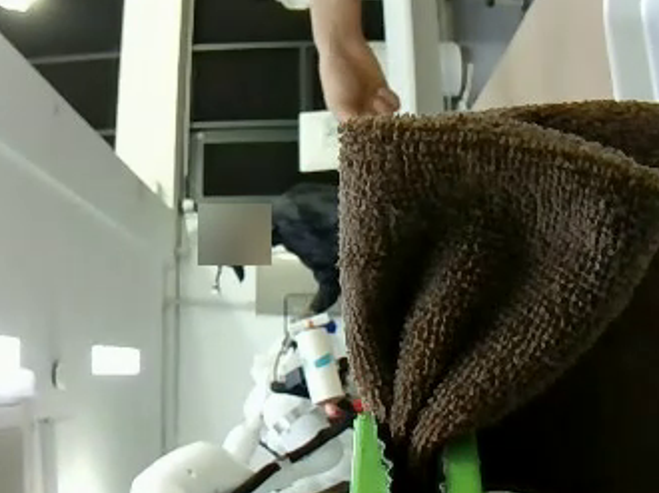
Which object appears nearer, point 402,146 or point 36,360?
point 402,146

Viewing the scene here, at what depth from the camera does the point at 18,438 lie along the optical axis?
10.420ft

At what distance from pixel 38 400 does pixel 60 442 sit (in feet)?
1.146

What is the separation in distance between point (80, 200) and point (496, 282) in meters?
4.351

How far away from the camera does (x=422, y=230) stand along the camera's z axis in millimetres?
128

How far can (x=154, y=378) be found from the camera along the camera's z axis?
5.422 m

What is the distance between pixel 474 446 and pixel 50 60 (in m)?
6.724

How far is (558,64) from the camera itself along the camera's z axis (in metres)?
0.678

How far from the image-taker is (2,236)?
3163 mm

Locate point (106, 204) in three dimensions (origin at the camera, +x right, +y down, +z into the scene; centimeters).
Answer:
(-145.2, -27.6, 461.1)

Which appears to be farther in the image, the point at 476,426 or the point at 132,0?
the point at 132,0

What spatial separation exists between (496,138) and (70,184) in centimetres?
420.3

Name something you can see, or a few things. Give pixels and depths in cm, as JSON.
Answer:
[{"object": "brown terry cloth", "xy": [562, 324], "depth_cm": 11.8}]

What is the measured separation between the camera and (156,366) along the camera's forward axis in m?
5.507

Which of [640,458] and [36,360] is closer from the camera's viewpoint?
[640,458]

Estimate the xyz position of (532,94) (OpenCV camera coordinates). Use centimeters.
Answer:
(22.5, -16.6, 77.2)

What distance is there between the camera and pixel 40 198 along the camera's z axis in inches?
142.56

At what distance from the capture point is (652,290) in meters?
0.136
